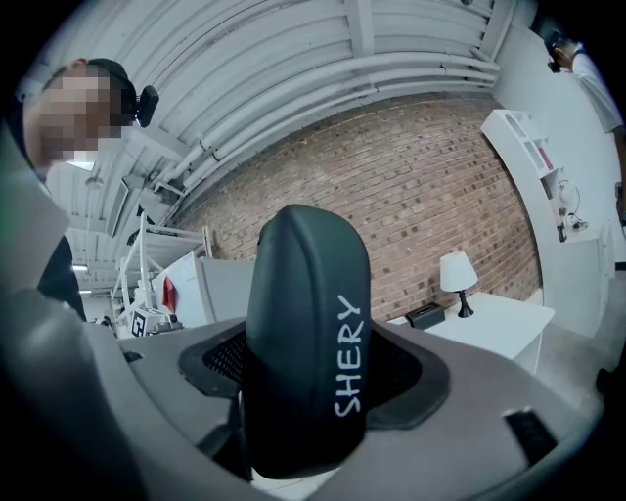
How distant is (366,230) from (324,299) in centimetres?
97.4

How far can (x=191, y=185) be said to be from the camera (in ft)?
4.040

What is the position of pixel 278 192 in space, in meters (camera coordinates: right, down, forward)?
(-0.287, -0.469, 1.172)

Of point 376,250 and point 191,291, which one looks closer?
point 191,291

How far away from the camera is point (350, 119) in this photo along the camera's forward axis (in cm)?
106.7

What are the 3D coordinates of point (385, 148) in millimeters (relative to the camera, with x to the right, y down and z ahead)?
(582, -793, 965)

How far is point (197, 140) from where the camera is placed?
3.454 feet

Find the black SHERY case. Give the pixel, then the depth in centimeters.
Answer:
(314, 293), 6.7 centimeters

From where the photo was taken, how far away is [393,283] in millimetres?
880

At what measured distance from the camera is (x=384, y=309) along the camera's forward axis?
87.7cm

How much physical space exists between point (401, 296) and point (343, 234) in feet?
3.310

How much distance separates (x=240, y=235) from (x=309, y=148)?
98.4 cm

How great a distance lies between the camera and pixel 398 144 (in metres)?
0.938

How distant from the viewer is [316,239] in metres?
0.078

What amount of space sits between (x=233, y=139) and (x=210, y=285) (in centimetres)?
122.8

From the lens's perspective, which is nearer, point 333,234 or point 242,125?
point 333,234

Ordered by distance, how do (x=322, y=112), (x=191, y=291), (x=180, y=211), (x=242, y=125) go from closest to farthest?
(x=191, y=291)
(x=242, y=125)
(x=322, y=112)
(x=180, y=211)

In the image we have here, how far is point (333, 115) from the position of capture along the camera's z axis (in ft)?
3.668
